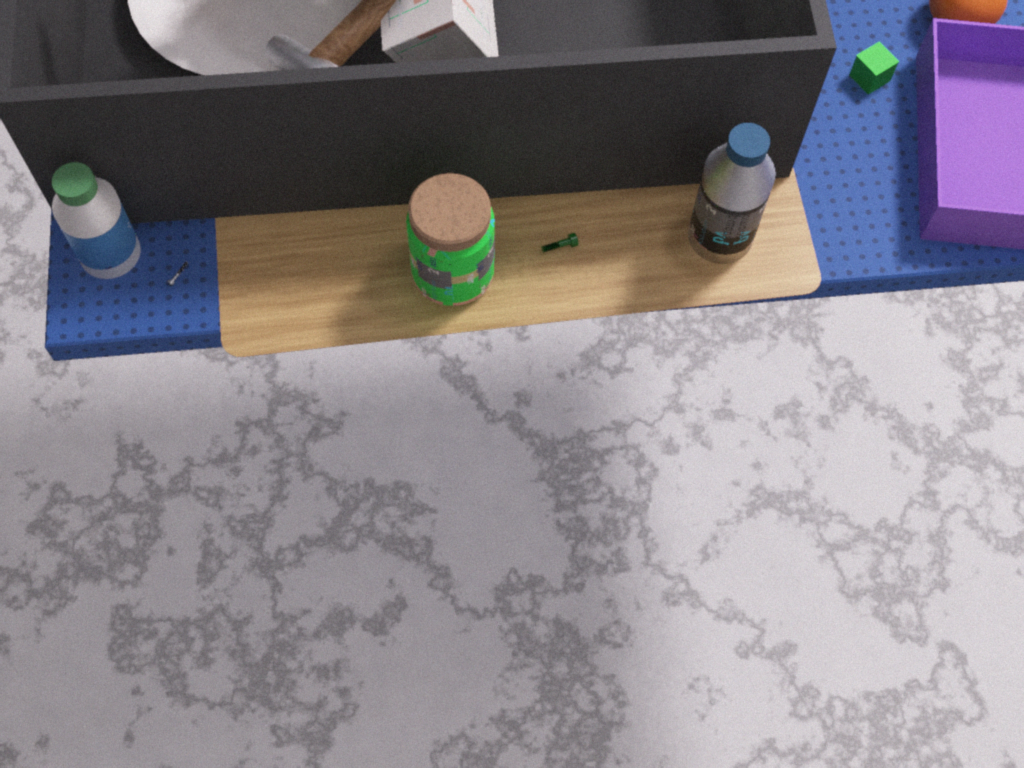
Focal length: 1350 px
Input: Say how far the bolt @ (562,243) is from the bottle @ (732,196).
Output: 151 millimetres
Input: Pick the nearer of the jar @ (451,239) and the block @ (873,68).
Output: the jar
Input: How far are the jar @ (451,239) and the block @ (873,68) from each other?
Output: 417 millimetres
